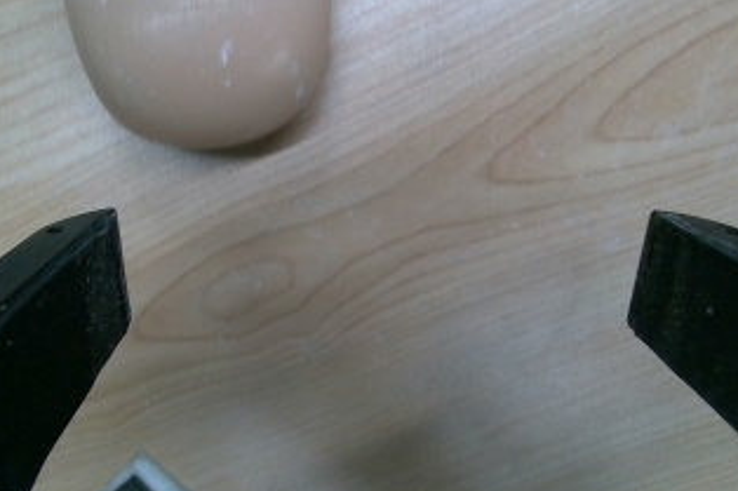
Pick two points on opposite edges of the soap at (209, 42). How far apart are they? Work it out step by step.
True size ≈ 5.2 cm
Endpoints: (76, 42), (327, 42)
Size in the image = 327 - 76 = 251 px
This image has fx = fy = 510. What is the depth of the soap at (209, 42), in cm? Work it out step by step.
Distance from the camera = focal length · true size / size in the image = 510 · 5.2 / 251 = 10.6 cm
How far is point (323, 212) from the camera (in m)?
0.129
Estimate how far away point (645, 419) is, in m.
0.134
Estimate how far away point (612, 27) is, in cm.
12.3
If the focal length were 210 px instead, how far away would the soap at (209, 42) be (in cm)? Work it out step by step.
Distance from the camera = focal length · true size / size in the image = 210 · 5.2 / 251 = 4.4 cm
